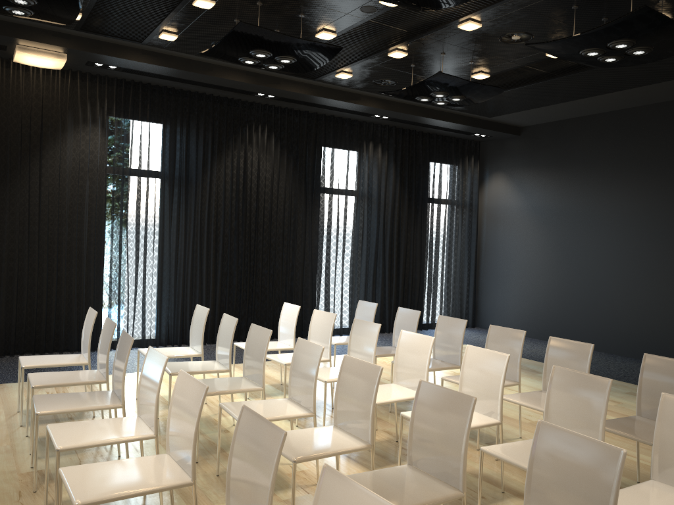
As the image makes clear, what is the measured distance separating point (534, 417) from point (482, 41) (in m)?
3.79

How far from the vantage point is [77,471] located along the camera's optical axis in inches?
101

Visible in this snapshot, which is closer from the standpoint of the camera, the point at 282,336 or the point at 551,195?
the point at 282,336

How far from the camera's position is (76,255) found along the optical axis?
7132 millimetres

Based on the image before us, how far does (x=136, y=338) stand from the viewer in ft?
25.2

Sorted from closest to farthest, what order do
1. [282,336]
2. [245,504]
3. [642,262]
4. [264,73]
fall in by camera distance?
[245,504] → [282,336] → [264,73] → [642,262]

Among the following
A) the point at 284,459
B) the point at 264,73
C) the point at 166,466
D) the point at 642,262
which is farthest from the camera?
the point at 642,262

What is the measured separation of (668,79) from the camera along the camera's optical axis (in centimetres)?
715

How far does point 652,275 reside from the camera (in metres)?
8.27

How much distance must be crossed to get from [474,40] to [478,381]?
382cm

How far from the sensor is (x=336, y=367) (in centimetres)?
490

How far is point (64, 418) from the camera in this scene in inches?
187

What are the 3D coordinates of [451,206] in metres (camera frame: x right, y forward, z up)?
(2.06, 10.46, 0.83)

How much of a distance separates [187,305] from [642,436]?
19.5 ft

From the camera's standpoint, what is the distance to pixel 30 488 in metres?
3.44

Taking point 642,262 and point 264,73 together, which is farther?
point 642,262

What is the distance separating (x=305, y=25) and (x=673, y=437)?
481cm

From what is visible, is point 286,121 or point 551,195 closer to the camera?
point 286,121

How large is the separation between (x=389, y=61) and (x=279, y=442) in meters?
5.72

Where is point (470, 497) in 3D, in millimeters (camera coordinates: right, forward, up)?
(814, 3565, -1497)

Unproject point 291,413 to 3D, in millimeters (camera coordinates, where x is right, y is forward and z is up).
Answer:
(-276, 3567, -987)

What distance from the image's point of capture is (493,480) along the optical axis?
3.84 meters

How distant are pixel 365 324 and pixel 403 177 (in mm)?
5439
